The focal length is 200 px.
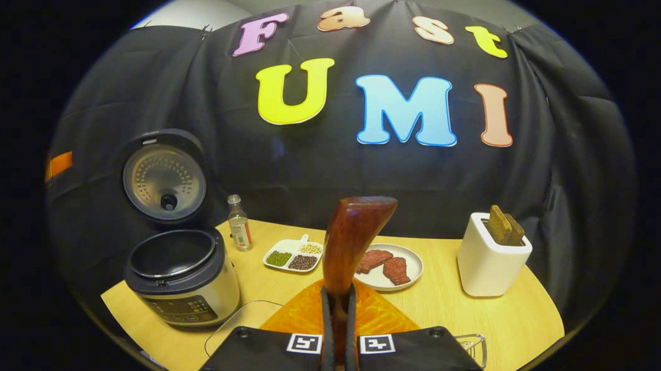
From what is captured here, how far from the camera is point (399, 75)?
613 millimetres

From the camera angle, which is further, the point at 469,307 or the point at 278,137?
the point at 278,137

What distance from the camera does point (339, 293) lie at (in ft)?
0.33

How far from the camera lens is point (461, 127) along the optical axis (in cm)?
59.3

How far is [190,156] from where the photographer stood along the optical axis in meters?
0.31

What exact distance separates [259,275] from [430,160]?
0.69 metres

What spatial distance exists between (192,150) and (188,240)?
21.8 centimetres

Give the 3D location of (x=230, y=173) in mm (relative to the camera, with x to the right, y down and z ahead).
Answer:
(-454, -66, 824)

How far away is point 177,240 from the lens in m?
0.33

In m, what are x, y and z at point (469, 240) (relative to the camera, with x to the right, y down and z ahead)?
(0.357, 0.154, 0.399)

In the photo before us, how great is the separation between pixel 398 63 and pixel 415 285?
85.1 centimetres

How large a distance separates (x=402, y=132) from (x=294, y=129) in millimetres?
401

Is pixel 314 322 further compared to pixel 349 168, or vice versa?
pixel 349 168

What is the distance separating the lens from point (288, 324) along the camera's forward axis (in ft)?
0.25

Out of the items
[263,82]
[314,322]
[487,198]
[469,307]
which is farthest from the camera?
[263,82]

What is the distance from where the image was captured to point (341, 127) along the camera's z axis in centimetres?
69.9

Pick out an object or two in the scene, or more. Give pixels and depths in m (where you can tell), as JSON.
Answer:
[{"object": "wooden spoon", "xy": [348, 248], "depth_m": 0.093}, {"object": "rice cooker", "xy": [180, 276]}]

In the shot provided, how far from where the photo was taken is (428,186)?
0.67 metres
